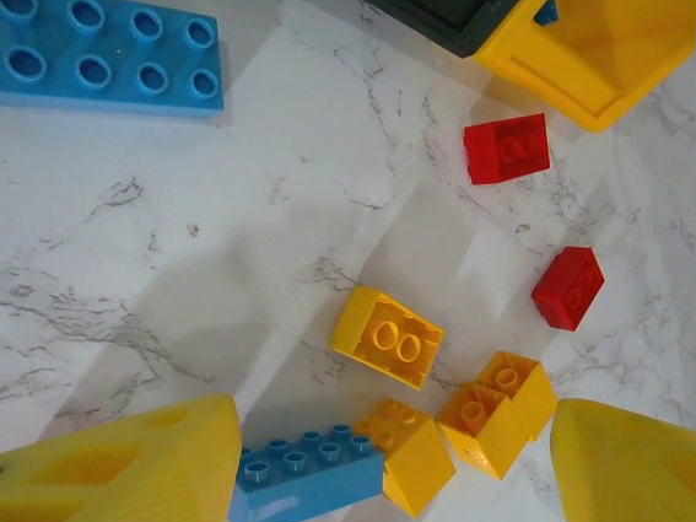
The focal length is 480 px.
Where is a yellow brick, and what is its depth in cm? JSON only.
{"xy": [377, 332], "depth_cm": 22.1}
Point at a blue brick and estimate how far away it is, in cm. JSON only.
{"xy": [290, 483], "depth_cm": 18.4}
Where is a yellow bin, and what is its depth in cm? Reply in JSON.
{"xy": [622, 33], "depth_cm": 28.8}
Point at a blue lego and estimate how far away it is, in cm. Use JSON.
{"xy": [80, 49], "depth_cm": 14.0}
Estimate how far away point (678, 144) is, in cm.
43.8
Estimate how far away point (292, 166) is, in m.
0.21
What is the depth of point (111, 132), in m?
0.16
